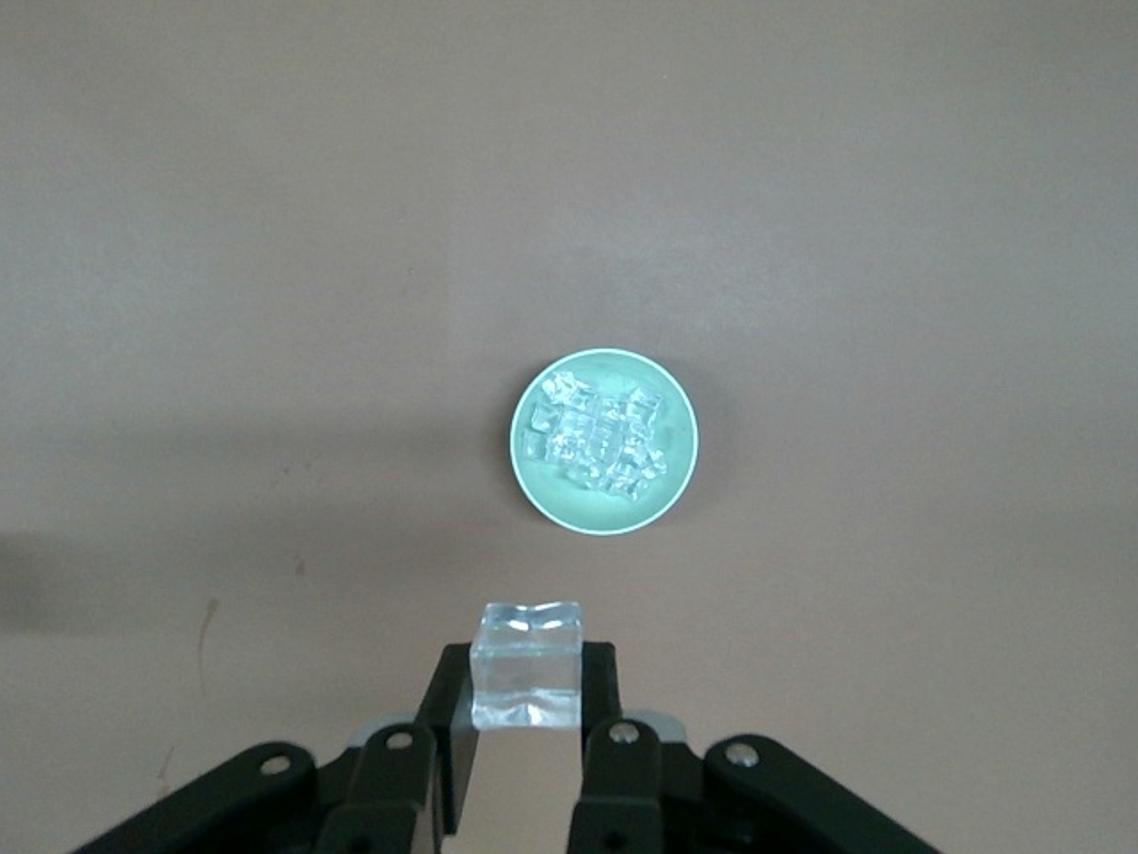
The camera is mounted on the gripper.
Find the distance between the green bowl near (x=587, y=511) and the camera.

523 mm

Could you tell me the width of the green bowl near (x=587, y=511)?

136 mm

